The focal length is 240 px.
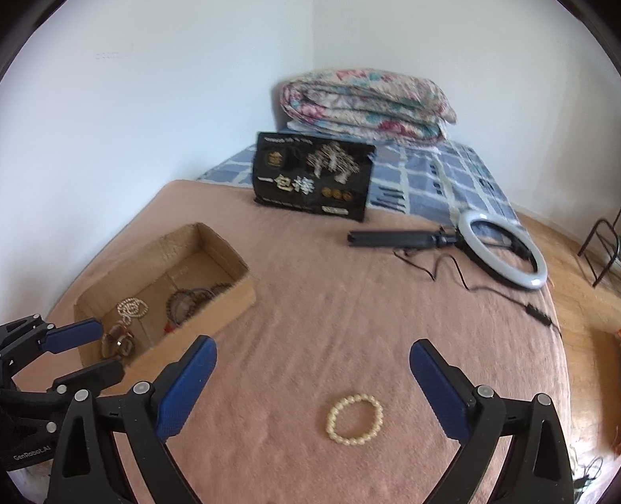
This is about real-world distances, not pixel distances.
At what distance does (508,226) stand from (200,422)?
2.423 ft

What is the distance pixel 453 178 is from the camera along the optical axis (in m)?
0.712

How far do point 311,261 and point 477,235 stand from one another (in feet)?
1.268

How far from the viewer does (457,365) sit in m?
0.249

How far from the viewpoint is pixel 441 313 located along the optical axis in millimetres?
312

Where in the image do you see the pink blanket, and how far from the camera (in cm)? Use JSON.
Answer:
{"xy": [309, 278], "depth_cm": 36.2}

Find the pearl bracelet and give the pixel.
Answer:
(355, 419)

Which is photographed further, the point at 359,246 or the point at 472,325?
the point at 359,246

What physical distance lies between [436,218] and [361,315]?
34.2cm

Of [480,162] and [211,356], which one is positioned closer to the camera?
[211,356]

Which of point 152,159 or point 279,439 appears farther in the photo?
point 152,159

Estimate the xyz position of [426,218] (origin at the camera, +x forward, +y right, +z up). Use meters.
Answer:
(0.511, 0.266, 0.080)

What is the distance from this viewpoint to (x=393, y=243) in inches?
16.01

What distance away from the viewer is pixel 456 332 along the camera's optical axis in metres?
0.286

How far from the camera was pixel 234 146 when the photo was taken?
32.42 inches

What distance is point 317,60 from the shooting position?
1146 mm

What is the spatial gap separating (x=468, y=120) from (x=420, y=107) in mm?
615

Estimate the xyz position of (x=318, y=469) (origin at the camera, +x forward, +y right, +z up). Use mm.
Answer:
(170, 8, -214)

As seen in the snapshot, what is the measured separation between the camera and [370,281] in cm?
35.9
